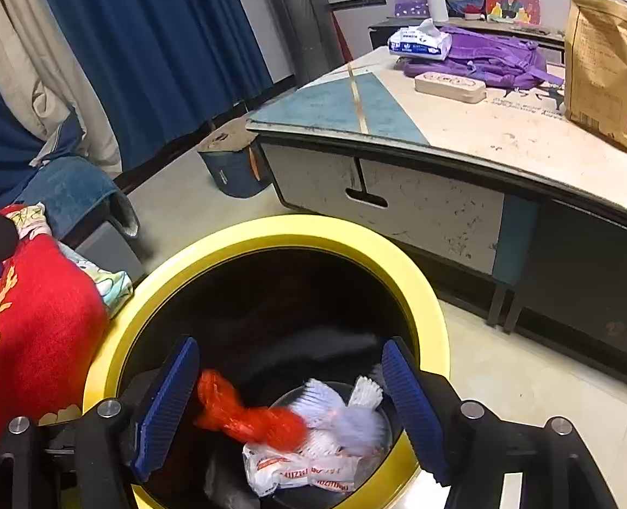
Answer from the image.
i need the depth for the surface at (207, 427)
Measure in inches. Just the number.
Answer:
12.5
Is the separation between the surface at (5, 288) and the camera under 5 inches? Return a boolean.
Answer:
false
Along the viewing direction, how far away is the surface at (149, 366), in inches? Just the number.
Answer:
10.7
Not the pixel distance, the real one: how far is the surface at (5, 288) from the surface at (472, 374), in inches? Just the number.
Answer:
31.2
